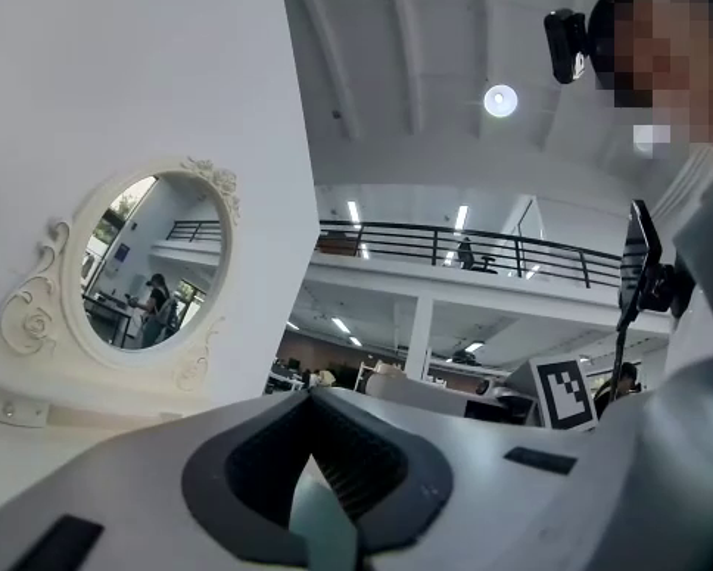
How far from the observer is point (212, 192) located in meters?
0.598

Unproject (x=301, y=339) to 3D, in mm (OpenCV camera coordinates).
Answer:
(-1686, 1699, 6693)

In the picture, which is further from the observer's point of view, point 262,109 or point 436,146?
point 436,146

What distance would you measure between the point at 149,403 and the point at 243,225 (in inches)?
27.95

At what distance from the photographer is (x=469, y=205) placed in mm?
5029

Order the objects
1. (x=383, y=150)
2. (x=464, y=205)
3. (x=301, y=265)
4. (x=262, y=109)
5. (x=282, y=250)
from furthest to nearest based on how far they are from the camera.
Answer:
(x=464, y=205) → (x=383, y=150) → (x=301, y=265) → (x=282, y=250) → (x=262, y=109)

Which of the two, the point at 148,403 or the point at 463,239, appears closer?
the point at 148,403

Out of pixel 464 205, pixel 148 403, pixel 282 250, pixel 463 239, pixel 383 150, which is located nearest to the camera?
pixel 148 403

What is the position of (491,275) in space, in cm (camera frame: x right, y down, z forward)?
(197.7, -12.6, 311.9)

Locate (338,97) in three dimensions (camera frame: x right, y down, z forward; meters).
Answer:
(-0.214, -3.654, 3.541)

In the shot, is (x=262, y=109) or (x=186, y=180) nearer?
(x=186, y=180)

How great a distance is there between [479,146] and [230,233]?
16.882 ft

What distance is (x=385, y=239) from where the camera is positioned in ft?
12.612

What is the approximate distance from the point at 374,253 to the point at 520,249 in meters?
2.477

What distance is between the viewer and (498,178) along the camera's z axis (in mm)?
4337

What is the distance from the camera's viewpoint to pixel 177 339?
57.0cm

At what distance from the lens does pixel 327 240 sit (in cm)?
370.2

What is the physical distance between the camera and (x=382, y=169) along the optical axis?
4723mm

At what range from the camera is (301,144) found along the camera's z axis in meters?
1.122

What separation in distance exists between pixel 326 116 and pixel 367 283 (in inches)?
139.92

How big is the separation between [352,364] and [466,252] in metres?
4.598

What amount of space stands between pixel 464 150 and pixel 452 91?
120.4 centimetres

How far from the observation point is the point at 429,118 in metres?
3.730
